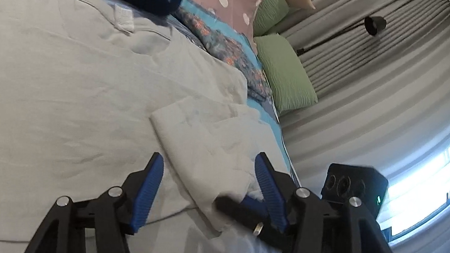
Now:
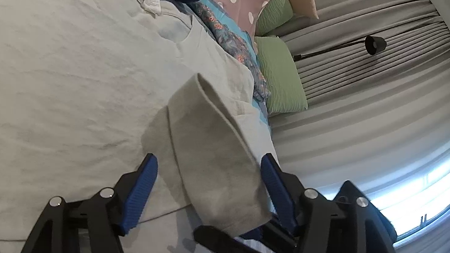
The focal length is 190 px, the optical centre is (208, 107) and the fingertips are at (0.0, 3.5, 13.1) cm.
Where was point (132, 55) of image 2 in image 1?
[104, 74]
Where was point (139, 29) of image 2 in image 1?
[110, 49]
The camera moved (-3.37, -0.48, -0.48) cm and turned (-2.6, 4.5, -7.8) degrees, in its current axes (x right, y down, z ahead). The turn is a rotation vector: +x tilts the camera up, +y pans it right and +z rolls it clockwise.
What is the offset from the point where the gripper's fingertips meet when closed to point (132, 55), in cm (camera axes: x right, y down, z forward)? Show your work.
In image 1: (104, 74)
Lens distortion: too large to triangulate
Depth by eye ≈ 13.8 cm
Right of the camera ≈ -6.0 cm
Down from the camera ≈ -4.1 cm
From the fingertips = (right, down, depth) - fingertips = (-6.0, -4.1, 13.8) - (0.0, 3.5, 13.1) = (-6.0, -7.6, 0.7) cm
If I closed now, would that point be between the fingertips? no
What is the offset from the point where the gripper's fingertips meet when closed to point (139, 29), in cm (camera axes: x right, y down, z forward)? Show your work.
In image 1: (110, 49)
Lens distortion: too large to triangulate
Depth by eye ≈ 15.3 cm
Right of the camera ≈ -6.2 cm
Down from the camera ≈ -7.0 cm
From the fingertips = (right, down, depth) - fingertips = (-6.2, -7.0, 15.3) - (0.0, 3.5, 13.1) = (-6.2, -10.5, 2.2) cm
If I closed now, would that point be between the fingertips? no
